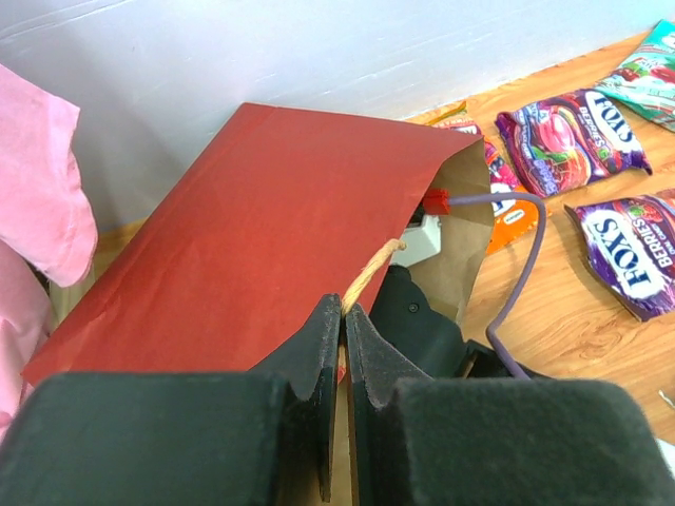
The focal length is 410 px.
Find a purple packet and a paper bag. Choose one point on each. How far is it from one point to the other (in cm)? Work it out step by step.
Purple packet: pixel (629, 232), depth ≈ 40.8 cm
Paper bag: pixel (287, 173), depth ≈ 31.7 cm
Difference in the image plane ≈ 33.2 cm
Depth difference = 40.8 − 31.7 = 9.1 cm
Distance = √(difference in the image plane² + depth difference²) = √(33.2² + 9.1²) = 34.4 cm
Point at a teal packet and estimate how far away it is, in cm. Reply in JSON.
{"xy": [643, 81], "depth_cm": 48.9}
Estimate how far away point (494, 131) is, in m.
0.510
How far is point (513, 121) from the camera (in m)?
0.481
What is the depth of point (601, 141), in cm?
45.9
